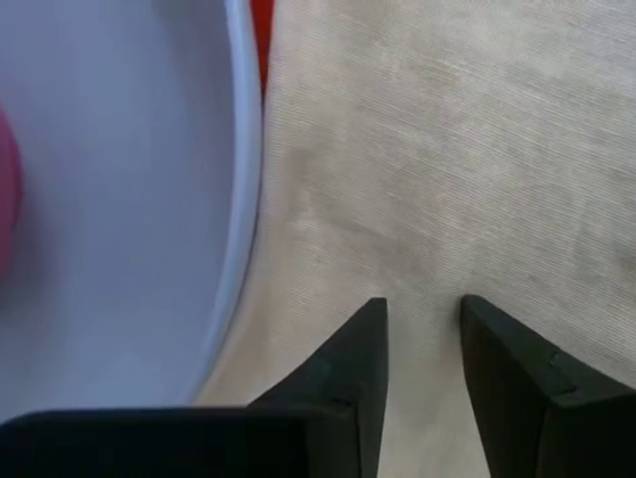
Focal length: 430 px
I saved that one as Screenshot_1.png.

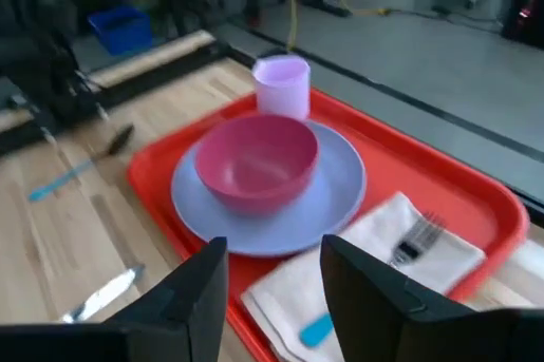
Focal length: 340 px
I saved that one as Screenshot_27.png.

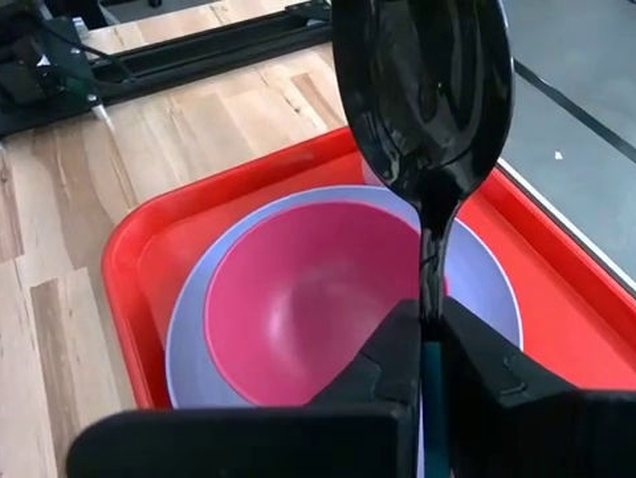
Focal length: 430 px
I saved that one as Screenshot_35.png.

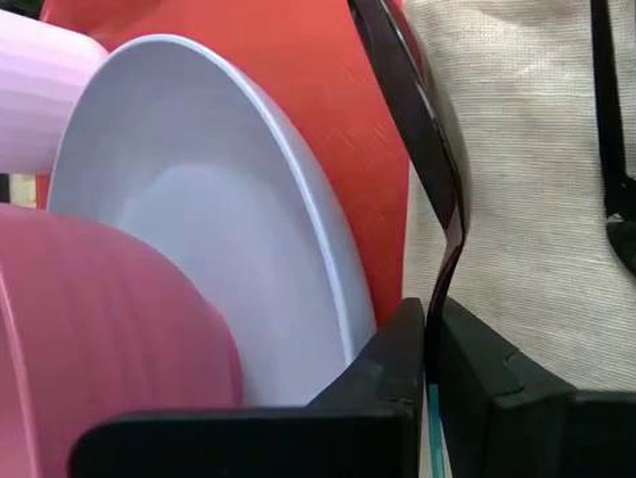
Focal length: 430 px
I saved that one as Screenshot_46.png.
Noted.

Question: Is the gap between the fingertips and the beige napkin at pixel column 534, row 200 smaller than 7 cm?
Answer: Yes.

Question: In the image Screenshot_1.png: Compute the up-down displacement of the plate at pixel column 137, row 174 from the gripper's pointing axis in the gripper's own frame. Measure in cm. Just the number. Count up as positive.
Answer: 2.8

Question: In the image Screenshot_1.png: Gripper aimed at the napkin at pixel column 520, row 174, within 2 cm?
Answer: No.

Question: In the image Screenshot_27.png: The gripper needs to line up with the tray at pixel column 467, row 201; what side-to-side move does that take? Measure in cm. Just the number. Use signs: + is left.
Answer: -27.2

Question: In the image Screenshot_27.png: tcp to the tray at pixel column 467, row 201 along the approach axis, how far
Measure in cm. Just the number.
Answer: 29.5

